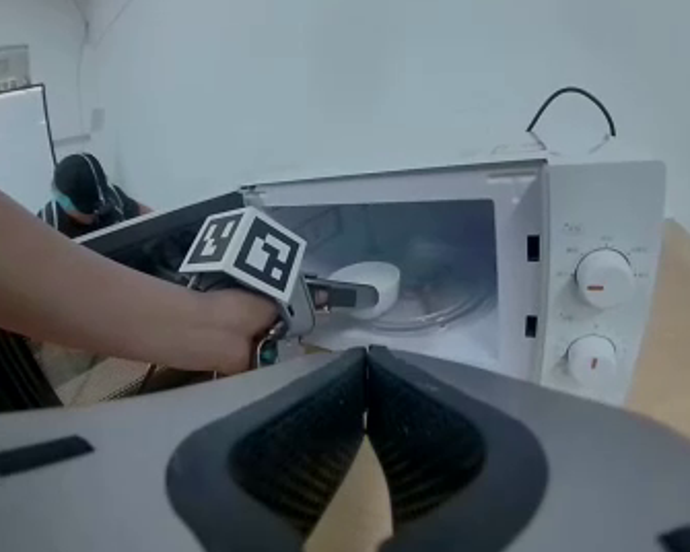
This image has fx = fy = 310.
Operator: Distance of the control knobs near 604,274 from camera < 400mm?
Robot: yep
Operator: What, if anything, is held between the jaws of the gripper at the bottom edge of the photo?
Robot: The gripper at the bottom edge isn't holding anything.
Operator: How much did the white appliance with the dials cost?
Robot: The photo can't tell us that.
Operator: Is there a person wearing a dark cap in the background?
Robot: Yes, on the left.
